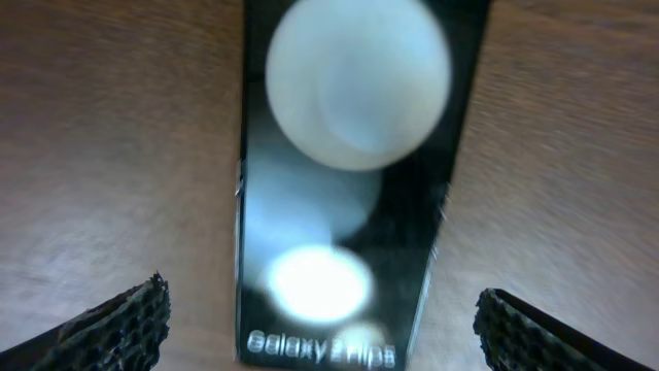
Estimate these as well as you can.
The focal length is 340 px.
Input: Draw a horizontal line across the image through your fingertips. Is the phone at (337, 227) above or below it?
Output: above
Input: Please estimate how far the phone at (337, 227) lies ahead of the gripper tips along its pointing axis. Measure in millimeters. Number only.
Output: 34
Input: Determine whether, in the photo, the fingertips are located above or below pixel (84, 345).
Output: above
